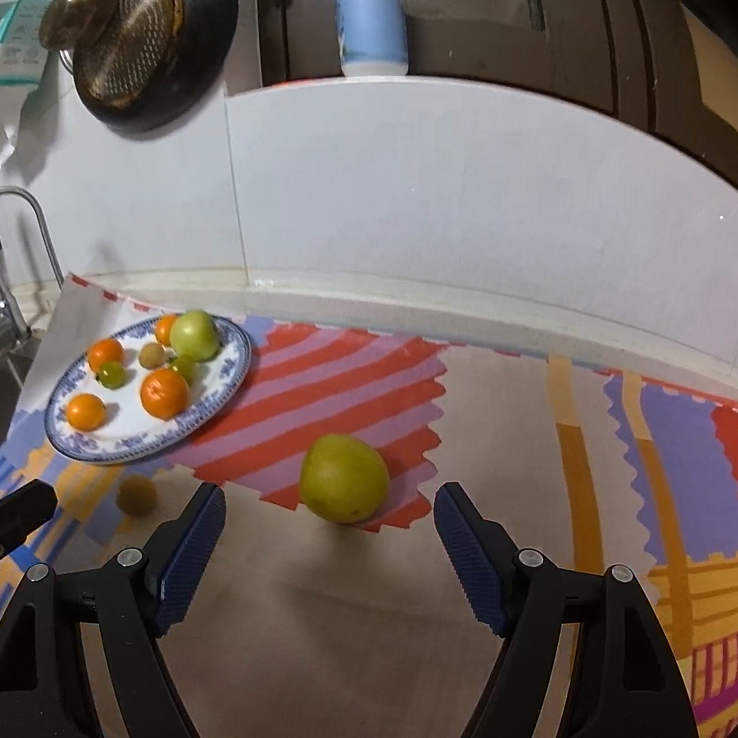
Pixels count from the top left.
If the loose small brown fruit at (135, 495) were turned to face the larger yellow-green fruit at (343, 477), would it be facing to the left or right in the photo?
right

If the robot clears objects from left to right in the image, which does it pick first, the loose small brown fruit at (135, 495) or the larger yellow-green fruit at (343, 477)?
the loose small brown fruit

